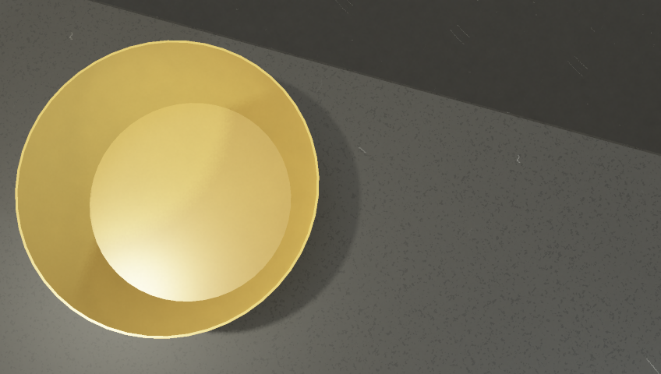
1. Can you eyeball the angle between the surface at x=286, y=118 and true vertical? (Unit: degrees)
16
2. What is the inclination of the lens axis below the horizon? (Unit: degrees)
80
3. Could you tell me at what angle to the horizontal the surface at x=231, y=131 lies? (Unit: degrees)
0
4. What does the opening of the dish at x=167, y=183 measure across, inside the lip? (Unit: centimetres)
14.5
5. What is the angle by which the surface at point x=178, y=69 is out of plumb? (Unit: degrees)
18
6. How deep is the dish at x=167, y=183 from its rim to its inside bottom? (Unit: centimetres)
5.1
